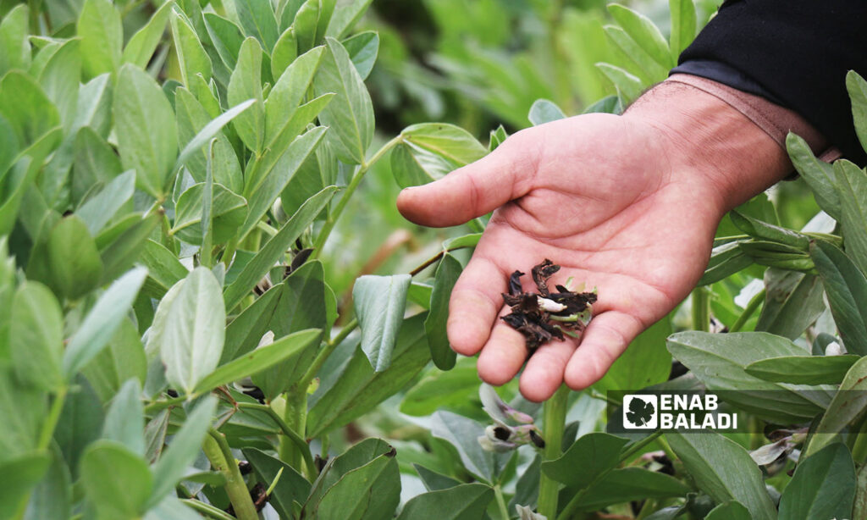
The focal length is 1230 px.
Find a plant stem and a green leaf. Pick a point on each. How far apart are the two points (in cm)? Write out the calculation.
Plant stem: at (349, 195), depth ~ 59.1 cm
Green leaf: at (731, 373), depth ~ 54.2 cm
Gap in the image plane ~ 19.0 cm
Depth gap = 59.1 - 54.2 = 4.9 cm
Distance = sqrt(gap in the image plane**2 + depth gap**2) = sqrt(19.0**2 + 4.9**2) = 19.6 cm
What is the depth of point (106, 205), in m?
0.434
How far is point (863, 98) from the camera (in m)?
0.556
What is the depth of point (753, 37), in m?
0.699
